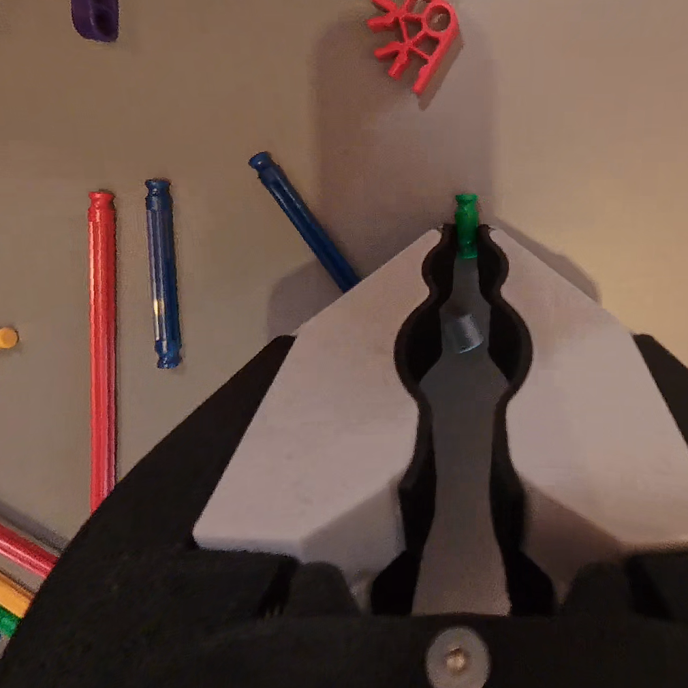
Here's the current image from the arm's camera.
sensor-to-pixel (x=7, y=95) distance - 18.0 centimeters
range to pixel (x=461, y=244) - 14.2 centimeters
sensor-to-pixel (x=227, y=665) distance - 5.6 centimeters
